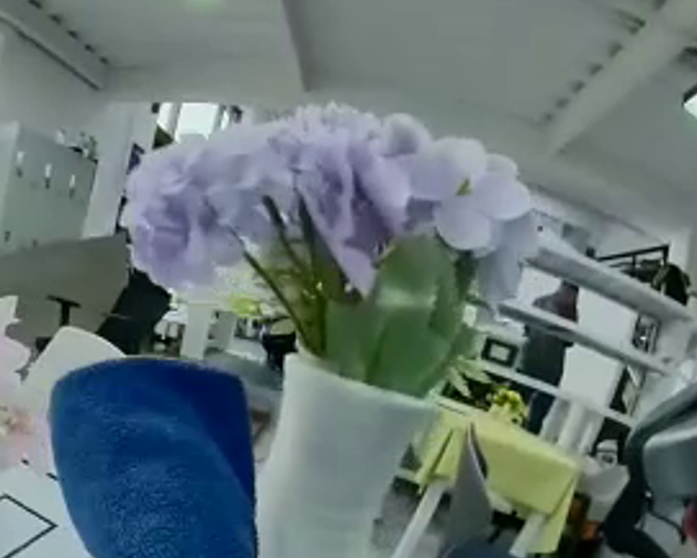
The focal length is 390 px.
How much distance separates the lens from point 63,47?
8.587 feet

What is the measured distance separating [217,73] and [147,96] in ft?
2.23

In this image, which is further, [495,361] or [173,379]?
[495,361]

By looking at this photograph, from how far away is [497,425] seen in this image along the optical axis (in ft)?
6.02

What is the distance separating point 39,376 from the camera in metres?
0.67

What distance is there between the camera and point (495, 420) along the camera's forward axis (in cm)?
196.3

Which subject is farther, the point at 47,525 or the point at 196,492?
the point at 47,525

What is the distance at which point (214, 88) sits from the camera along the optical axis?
10.734 feet

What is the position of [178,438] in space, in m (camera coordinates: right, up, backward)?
(-0.041, -0.040, -0.086)

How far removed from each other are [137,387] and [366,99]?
3541 mm

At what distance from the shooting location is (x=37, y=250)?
2.09 meters

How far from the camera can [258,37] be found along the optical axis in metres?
2.84

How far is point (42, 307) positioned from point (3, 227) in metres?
0.62

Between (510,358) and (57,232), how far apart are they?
3.41 metres

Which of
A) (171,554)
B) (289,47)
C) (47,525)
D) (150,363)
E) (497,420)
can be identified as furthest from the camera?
(289,47)

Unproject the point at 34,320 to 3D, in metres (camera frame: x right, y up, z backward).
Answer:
(-1.957, -0.155, -1.947)

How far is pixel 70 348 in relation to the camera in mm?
686

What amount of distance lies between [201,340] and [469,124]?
2893mm

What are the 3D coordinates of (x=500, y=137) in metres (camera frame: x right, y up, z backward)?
(1.219, 1.122, -3.307)

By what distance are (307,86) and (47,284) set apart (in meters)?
2.56

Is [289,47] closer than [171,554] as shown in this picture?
No

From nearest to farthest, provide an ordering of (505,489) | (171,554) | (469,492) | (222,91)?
(171,554), (469,492), (505,489), (222,91)

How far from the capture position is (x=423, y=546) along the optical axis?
1.94 m
